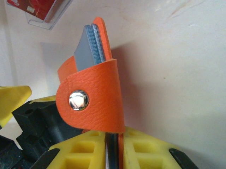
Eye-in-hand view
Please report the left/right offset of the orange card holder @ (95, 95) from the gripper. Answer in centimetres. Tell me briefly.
Approximately 0.9 cm to the left.
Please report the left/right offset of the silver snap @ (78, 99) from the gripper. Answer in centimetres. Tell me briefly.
Approximately 1.6 cm to the left.
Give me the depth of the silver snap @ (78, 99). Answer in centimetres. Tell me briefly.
I'd estimate 6.3 cm.
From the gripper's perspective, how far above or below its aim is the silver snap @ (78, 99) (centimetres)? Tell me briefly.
Just 3.8 cm up.
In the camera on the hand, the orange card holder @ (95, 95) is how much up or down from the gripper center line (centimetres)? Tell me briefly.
Moving 4.0 cm up aligns it.
